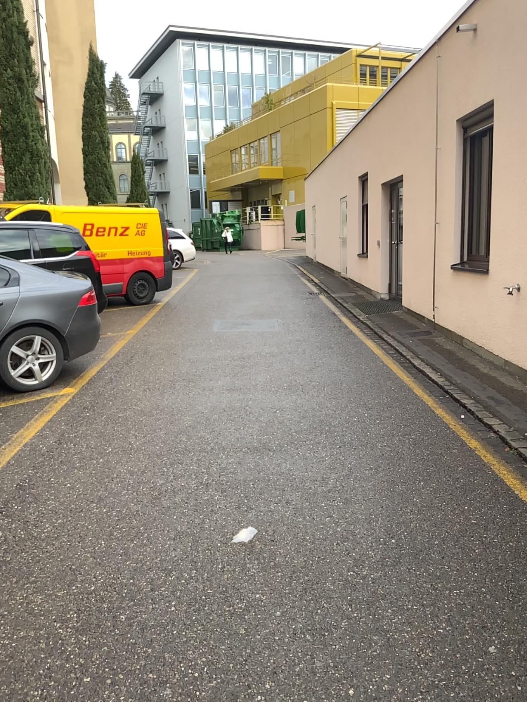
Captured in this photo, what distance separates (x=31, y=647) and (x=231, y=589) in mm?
820

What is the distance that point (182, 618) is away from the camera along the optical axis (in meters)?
2.50

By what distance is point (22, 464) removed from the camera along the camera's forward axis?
406 cm

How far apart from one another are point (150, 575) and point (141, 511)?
637mm

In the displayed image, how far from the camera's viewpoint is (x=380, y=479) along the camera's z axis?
383 cm

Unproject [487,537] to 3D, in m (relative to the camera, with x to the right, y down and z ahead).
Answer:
(1.12, 0.93, 3.13)

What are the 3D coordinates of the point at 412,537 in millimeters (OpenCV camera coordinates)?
(746, 936, 3132)

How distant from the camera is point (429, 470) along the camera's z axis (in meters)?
3.95

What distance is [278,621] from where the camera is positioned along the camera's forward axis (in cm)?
248

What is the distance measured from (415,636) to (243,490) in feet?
4.79

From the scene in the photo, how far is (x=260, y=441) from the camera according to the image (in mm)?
4406

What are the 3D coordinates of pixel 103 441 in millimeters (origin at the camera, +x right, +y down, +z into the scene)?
(-1134, 643, 4412)

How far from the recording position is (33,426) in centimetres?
468

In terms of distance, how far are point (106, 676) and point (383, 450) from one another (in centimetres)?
255

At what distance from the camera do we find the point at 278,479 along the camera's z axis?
3812 millimetres

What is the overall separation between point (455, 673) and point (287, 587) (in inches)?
30.6

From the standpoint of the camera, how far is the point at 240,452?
165 inches

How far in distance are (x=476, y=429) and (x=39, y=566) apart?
10.6ft
